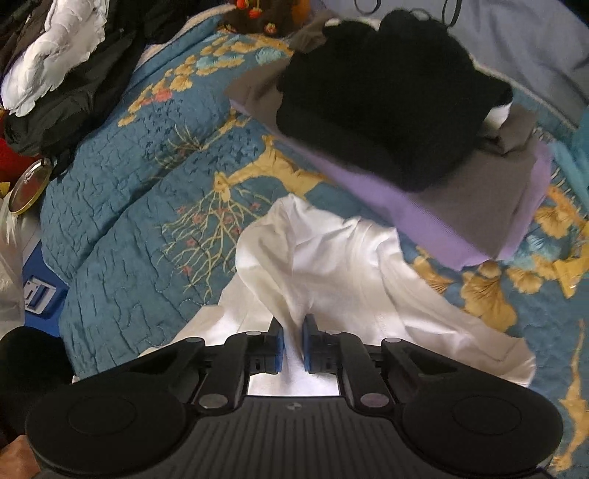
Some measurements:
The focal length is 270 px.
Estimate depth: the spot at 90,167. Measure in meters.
I'd say 0.357m.
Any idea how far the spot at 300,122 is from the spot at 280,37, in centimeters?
I'd say 39.3cm.
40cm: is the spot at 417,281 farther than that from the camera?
no
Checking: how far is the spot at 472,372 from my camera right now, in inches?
That's 2.4in.
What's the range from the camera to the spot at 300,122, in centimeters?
Maybe 20.6cm.
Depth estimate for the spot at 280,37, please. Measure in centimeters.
Looks like 42.0cm.
